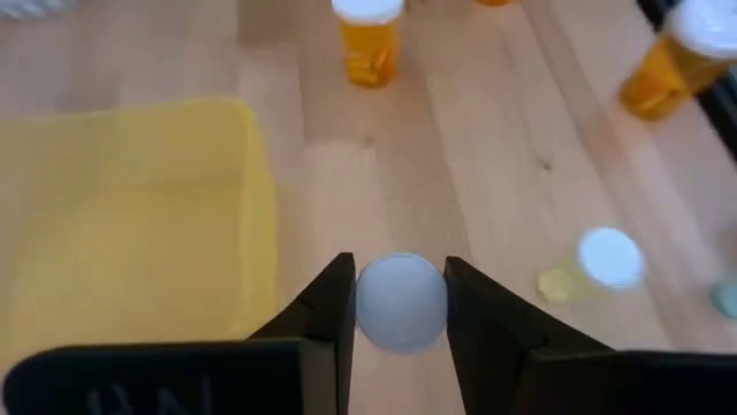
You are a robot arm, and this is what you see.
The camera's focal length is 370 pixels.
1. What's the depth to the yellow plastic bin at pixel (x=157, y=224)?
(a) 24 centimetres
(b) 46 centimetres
(a) 24 centimetres
